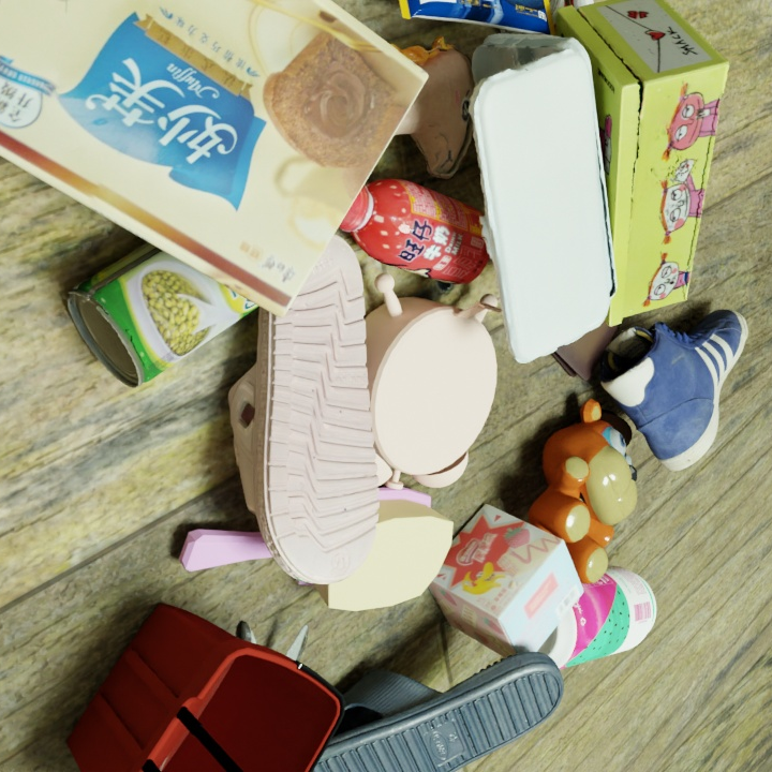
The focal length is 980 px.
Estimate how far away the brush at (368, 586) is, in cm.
72.8
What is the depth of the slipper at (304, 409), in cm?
67.1
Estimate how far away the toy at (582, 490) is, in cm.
91.4
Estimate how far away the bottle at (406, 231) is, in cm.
69.4
